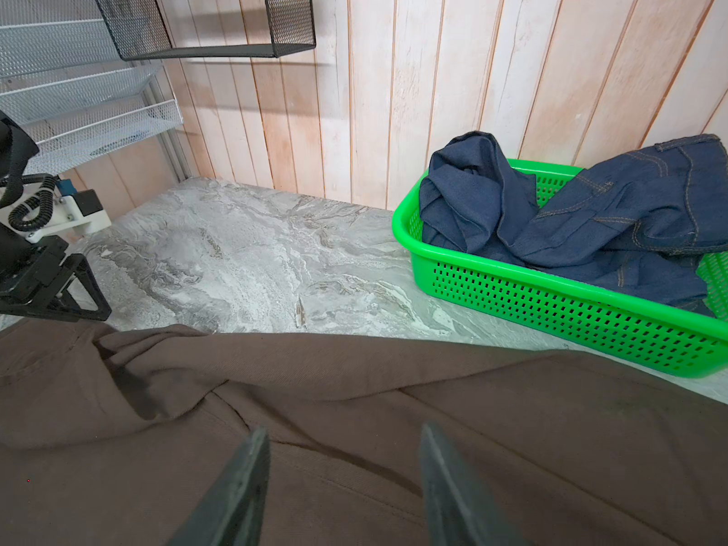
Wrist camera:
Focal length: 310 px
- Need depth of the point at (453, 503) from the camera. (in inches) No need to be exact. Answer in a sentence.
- The point at (453, 503) appears at a camera distance of 3 in.
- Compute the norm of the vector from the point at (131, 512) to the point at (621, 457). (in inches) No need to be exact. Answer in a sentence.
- Measured in 3D, the distance from the point at (131, 512) to the point at (621, 457) is 16 in.
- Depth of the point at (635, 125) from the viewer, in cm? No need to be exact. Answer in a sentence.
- The point at (635, 125) has a depth from the camera of 42 cm.
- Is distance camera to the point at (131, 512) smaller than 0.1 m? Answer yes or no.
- no
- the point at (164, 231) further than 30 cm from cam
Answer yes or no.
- yes
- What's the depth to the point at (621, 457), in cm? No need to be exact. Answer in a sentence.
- In this image, the depth of the point at (621, 457) is roughly 28 cm.
